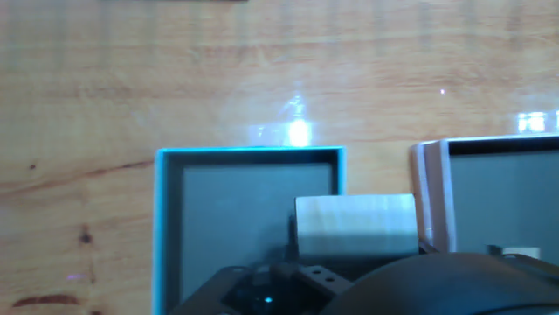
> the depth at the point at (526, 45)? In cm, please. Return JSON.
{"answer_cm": 39.3}
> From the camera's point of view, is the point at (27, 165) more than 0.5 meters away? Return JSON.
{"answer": false}
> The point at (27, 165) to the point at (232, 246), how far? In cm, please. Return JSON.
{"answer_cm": 21.4}
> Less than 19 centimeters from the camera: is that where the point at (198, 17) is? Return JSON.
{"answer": false}
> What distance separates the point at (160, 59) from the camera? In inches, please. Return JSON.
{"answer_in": 15.4}
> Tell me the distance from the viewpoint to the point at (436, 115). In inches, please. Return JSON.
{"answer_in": 15.3}
